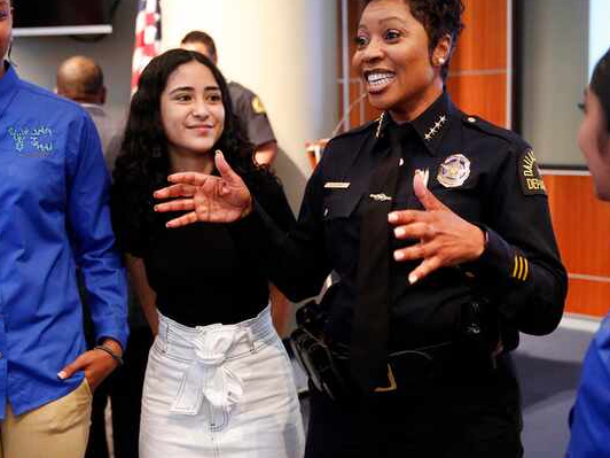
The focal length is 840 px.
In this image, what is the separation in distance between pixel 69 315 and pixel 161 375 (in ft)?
0.90

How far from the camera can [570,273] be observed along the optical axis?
4.97 m

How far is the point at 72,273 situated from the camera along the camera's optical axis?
173 centimetres

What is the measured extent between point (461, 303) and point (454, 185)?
0.67 ft

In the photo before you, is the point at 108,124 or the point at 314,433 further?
the point at 108,124

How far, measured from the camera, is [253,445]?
185 cm

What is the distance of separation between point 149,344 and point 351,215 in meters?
1.41

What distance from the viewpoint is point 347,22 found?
606 centimetres

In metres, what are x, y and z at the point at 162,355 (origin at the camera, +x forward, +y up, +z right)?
(1.89, -0.28, -0.32)

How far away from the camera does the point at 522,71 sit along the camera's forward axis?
5156 millimetres

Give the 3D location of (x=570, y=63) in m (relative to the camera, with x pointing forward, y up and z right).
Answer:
(4.95, 0.97, 1.56)

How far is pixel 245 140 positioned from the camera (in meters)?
2.01

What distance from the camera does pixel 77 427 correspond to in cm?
170

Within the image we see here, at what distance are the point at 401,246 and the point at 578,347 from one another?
3171mm

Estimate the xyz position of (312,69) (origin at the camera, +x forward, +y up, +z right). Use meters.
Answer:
(3.64, 0.69, 0.03)

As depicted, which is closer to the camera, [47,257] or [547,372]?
[47,257]

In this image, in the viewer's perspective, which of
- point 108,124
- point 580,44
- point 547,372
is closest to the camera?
point 108,124

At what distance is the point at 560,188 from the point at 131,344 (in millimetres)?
3147

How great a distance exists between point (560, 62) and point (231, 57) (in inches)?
93.5

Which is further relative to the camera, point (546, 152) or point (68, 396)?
point (546, 152)

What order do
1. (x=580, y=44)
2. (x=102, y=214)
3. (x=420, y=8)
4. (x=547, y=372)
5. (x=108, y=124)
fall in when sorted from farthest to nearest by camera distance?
(x=580, y=44), (x=547, y=372), (x=108, y=124), (x=102, y=214), (x=420, y=8)

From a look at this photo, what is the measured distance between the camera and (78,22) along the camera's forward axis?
5.94 meters

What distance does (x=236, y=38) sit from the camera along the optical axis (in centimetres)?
347
